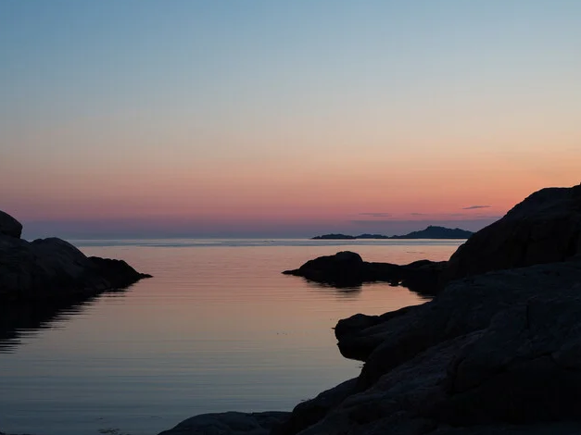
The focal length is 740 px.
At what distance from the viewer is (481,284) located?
7363 millimetres

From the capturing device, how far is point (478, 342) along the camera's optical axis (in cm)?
495

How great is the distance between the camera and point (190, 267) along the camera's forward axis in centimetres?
6916

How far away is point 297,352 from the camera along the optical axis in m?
20.2

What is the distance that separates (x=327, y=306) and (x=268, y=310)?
3585mm

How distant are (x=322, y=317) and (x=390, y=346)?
21554mm

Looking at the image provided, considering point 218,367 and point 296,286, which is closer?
point 218,367

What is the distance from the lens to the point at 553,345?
4.54 meters

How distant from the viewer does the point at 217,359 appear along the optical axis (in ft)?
61.1

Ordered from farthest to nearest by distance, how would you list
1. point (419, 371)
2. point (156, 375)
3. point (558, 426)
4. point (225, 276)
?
point (225, 276) > point (156, 375) > point (419, 371) > point (558, 426)

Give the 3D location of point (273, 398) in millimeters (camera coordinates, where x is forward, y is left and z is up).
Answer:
(14376, 325, -3541)

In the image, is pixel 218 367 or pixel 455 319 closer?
pixel 455 319

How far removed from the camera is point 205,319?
89.5 feet

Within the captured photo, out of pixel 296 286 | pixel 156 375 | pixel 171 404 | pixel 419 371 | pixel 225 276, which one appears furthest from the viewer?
pixel 225 276

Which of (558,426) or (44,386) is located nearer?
(558,426)

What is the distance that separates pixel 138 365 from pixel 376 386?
1227 centimetres

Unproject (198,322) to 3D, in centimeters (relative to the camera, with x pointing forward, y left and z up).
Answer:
(2646, 331, -379)

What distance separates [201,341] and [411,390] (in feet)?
55.0

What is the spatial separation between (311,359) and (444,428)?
1436 cm

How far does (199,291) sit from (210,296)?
154 inches

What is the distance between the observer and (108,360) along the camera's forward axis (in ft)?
61.1

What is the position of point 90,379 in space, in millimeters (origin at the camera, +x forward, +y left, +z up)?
(16117, 4450, -3598)

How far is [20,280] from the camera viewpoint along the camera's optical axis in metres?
39.4
